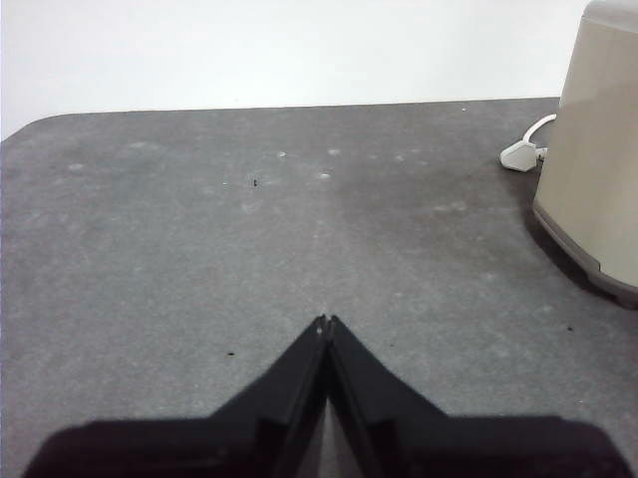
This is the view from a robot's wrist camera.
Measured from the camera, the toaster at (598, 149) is 12 inches away.
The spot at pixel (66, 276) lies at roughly 14 inches from the camera.
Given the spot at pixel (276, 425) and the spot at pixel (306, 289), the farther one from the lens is the spot at pixel (306, 289).
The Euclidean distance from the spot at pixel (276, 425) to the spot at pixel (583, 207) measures 12 inches.
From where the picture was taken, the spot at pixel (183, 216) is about 17 inches away.
